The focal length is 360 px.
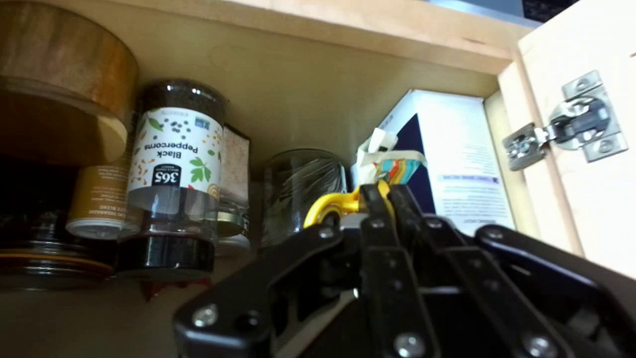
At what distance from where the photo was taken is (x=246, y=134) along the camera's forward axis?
37.3 centimetres

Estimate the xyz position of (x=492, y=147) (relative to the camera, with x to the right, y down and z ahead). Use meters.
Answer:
(0.146, -0.027, 0.308)

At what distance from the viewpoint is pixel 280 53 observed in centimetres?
26.3

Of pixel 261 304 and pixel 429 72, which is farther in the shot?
pixel 429 72

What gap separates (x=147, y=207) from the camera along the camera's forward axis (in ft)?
0.808

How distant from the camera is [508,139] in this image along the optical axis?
281mm

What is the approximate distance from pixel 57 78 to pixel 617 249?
0.331 metres

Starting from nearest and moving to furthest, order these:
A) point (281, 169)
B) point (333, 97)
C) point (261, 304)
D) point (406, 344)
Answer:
point (406, 344) → point (261, 304) → point (333, 97) → point (281, 169)

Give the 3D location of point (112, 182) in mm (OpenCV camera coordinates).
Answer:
(-154, 2, 270)

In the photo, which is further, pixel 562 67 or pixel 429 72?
pixel 429 72

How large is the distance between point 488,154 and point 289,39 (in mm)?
186

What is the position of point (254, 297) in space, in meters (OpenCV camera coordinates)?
(-0.017, 0.029, 0.091)

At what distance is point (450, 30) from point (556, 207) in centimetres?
14.6

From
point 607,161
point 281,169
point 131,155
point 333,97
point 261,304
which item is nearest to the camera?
point 261,304

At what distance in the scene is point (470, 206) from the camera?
0.280 m

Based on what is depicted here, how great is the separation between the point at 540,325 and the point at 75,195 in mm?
300

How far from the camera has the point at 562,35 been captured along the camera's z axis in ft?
0.825

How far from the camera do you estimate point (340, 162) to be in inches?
17.07

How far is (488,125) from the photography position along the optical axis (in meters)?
0.321

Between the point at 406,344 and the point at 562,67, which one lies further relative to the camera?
the point at 562,67

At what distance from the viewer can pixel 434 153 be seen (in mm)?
294

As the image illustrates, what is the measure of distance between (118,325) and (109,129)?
0.775 ft

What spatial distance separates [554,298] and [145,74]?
11.45 inches
